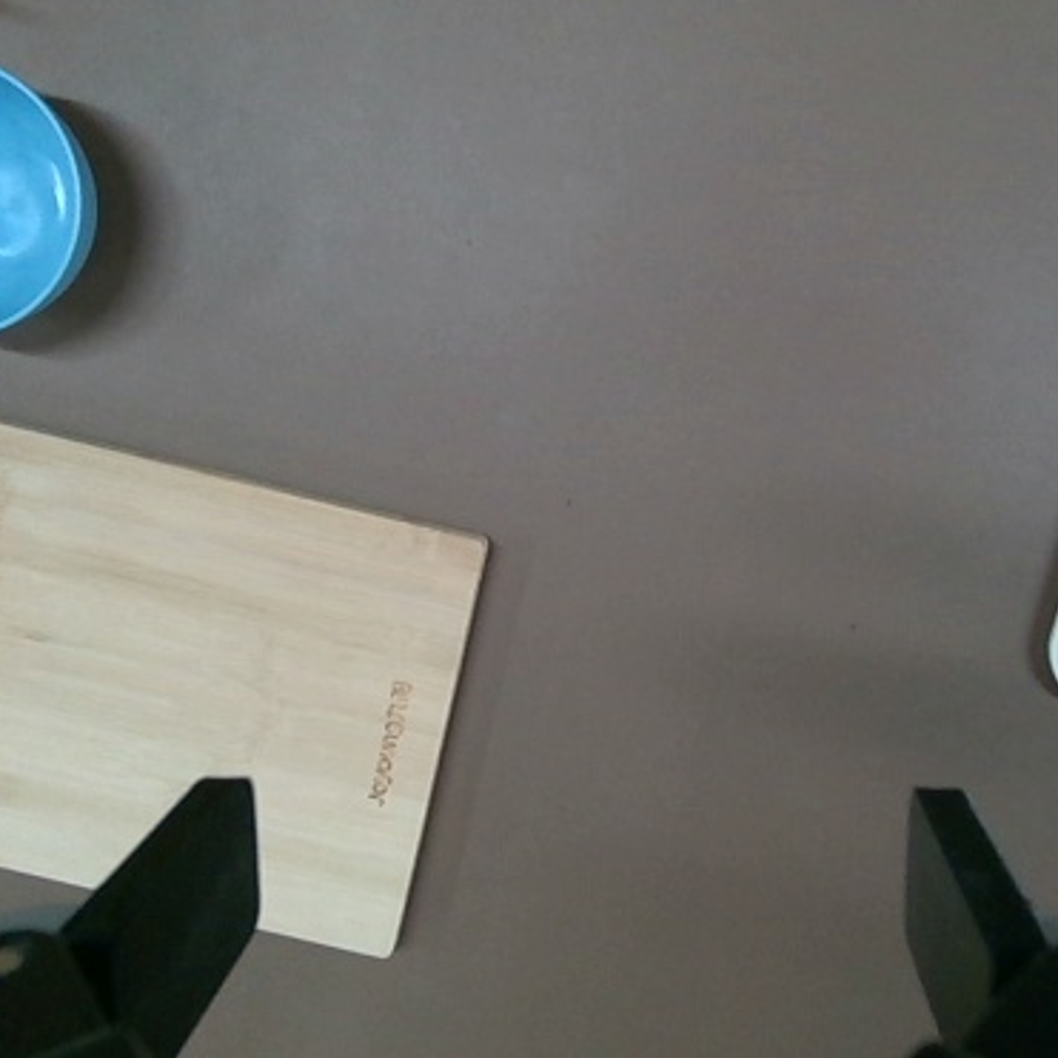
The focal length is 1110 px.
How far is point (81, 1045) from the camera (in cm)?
8.9
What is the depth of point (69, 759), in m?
0.59
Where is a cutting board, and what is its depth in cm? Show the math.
Pixel: (178, 625)
Opposite edges: (85, 884), (184, 468)
Span in pixels = sqrt((184 - 85)^2 + (884 - 468)^2) = 428 px
Physical span ≈ 23.7 cm
Distance from the camera = focal length * physical span / span in pixels = 1110 * 23.7 / 428 = 61.5 cm
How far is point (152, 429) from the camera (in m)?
0.59
